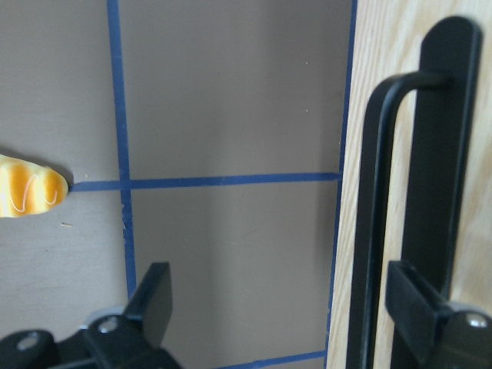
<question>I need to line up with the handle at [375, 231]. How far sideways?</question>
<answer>39 mm right, approximately.</answer>
